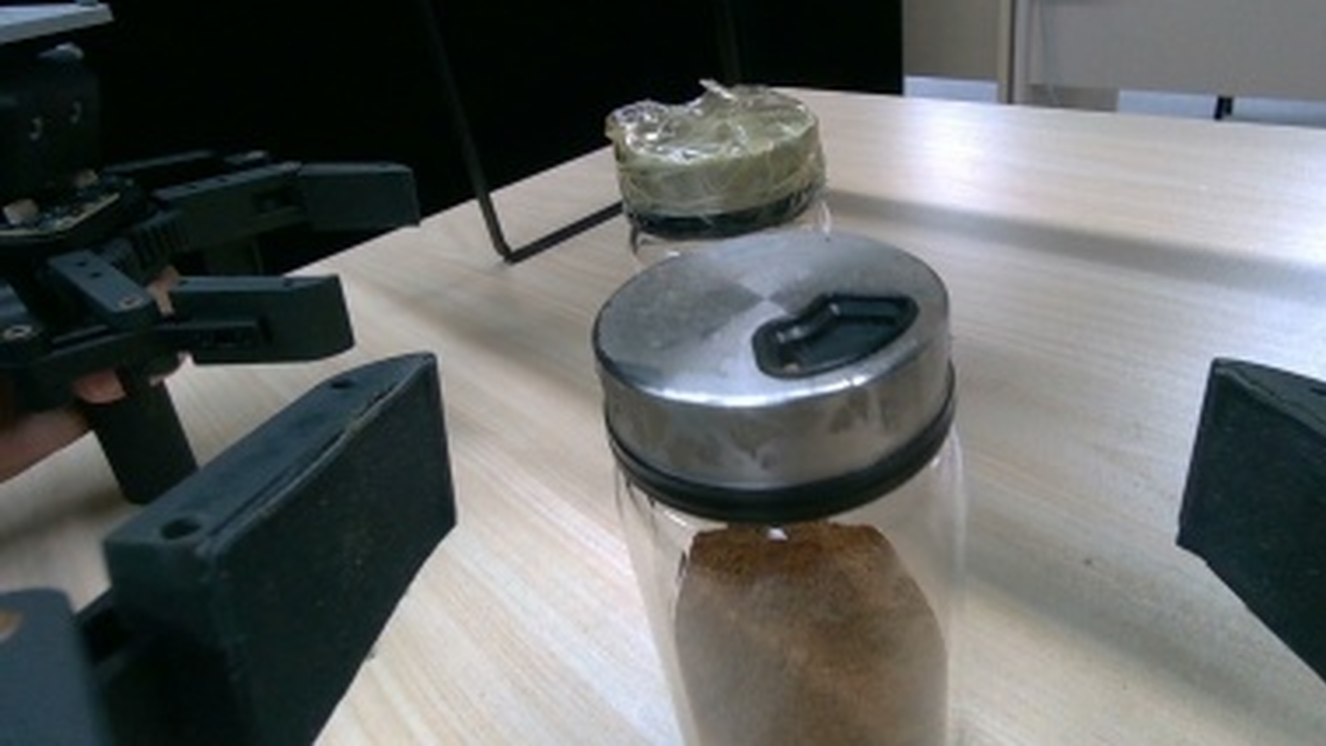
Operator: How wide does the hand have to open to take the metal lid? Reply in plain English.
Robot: For the metal lid, the width is 4.8 cm.
